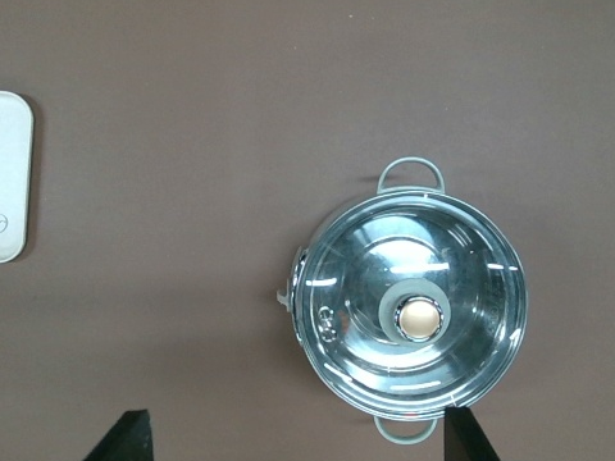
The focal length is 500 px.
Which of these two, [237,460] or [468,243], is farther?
[237,460]

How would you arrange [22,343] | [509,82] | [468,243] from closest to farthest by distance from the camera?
1. [468,243]
2. [509,82]
3. [22,343]

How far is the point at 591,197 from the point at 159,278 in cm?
57.2

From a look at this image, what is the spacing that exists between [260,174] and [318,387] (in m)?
0.29

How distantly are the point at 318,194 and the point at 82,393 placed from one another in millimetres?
411

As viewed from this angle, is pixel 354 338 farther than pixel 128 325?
No

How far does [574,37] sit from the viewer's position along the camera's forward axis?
2.024 feet

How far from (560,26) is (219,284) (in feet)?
1.81

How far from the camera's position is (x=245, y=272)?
651 millimetres

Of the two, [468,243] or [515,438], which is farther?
[515,438]

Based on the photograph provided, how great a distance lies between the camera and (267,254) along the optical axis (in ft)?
2.13

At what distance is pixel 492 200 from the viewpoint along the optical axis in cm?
63.0

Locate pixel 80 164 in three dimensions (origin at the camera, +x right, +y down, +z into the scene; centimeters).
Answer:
(-29.5, -8.6, 65.7)

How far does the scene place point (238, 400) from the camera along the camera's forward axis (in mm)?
657

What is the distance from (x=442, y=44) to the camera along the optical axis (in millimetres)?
627

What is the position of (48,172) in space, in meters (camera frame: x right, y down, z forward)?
(-0.338, -0.076, 0.660)

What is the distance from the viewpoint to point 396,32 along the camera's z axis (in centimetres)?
62.9

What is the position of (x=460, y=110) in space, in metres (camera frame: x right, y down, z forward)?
(0.197, -0.154, 0.628)

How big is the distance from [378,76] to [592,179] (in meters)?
0.31

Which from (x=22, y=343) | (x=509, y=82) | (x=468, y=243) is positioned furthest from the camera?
(x=22, y=343)

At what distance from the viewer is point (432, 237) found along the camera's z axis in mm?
597

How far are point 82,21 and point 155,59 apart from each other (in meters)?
0.11

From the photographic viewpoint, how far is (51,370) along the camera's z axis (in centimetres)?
66.9
